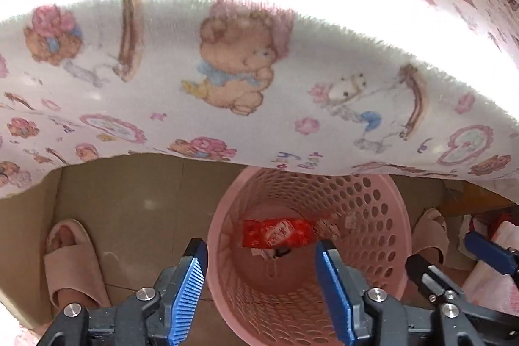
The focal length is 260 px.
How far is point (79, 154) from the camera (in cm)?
19.8
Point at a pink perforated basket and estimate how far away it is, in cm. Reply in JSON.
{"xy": [272, 304], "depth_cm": 37.6}
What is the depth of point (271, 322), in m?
0.299
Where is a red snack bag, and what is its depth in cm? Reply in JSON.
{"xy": [272, 233], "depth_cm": 44.2}
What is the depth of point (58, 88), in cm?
6.9
